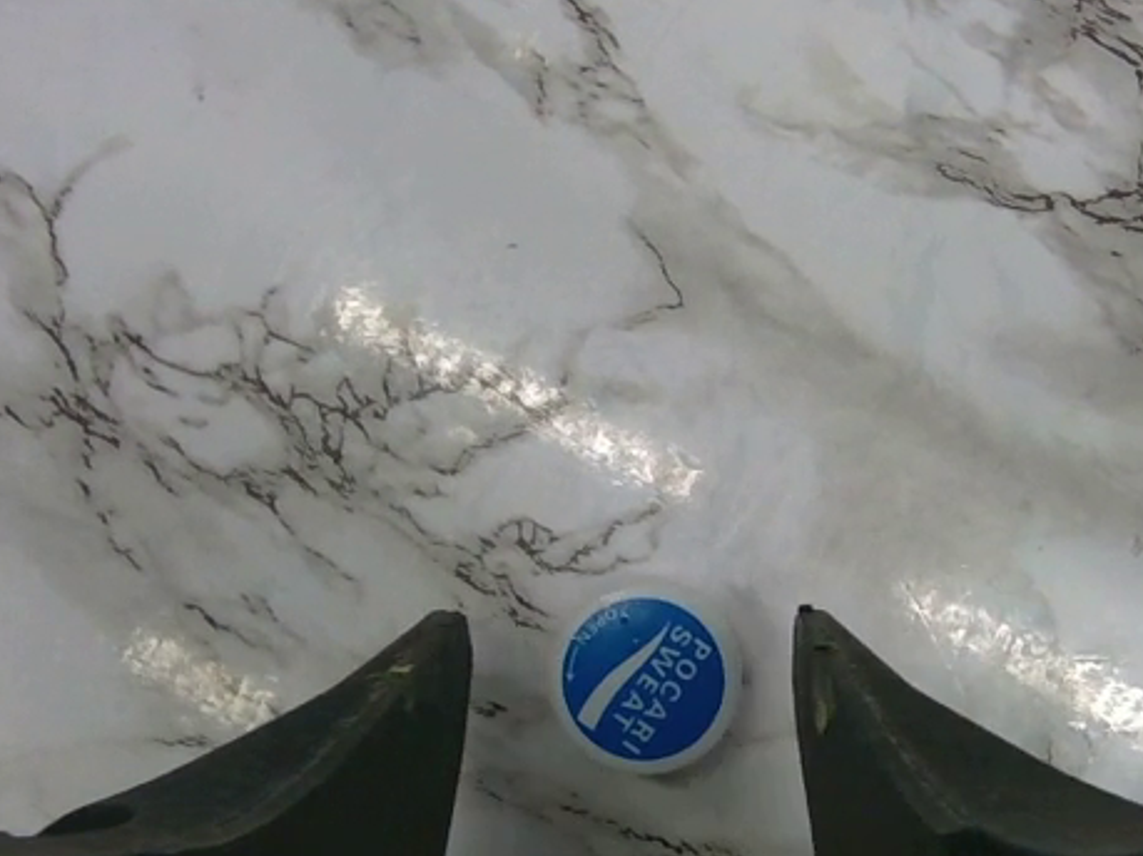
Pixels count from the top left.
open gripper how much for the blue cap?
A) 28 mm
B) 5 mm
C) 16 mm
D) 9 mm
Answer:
A
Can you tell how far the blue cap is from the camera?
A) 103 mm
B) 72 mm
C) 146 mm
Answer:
C
